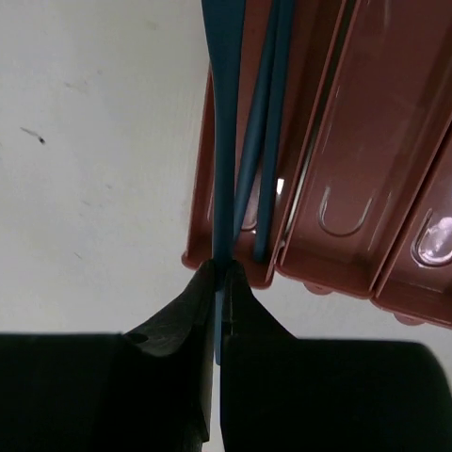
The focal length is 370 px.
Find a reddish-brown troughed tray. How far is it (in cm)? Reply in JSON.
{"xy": [411, 54], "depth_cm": 14.5}
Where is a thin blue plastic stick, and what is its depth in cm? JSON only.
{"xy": [273, 101], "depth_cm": 15.7}
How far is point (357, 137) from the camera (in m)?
0.166
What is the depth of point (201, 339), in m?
0.076
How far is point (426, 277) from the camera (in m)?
0.190
